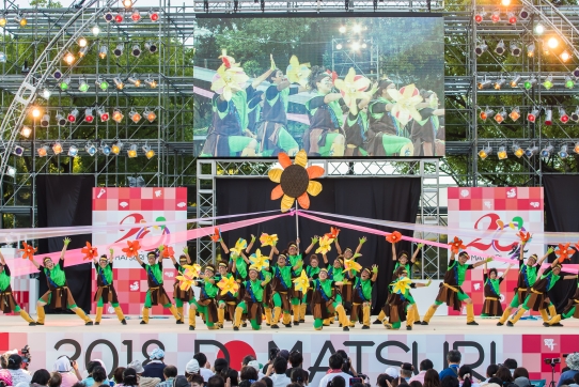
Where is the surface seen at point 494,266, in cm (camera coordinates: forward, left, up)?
(1905, -418, -149)

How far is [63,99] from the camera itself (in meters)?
26.0

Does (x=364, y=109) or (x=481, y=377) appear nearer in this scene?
(x=481, y=377)

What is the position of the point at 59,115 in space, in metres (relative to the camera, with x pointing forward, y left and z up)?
(21.35, 5.23, 1.76)

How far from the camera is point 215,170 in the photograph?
67.4 feet

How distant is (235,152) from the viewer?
2008cm

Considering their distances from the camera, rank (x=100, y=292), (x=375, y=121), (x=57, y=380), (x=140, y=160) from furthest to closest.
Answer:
1. (x=140, y=160)
2. (x=375, y=121)
3. (x=100, y=292)
4. (x=57, y=380)

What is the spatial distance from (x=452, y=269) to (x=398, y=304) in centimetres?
132

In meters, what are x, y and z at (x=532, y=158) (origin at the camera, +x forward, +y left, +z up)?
(22.61, -5.90, 0.84)

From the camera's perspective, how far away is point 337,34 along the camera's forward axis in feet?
66.6

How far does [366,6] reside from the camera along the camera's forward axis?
70.3 feet

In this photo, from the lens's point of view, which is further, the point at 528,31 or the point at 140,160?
the point at 140,160

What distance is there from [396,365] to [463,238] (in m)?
5.32

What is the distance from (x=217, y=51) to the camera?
20.3 meters

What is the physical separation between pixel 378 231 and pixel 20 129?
8.56 meters

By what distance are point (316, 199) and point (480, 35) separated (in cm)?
622

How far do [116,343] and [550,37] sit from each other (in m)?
10.9

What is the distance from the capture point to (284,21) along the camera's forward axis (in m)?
20.3

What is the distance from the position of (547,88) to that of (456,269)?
747cm

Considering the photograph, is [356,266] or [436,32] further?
[436,32]

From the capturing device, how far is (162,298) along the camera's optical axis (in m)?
16.2

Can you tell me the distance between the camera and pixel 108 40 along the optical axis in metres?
21.2

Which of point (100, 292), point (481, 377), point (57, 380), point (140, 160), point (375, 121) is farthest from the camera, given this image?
point (140, 160)
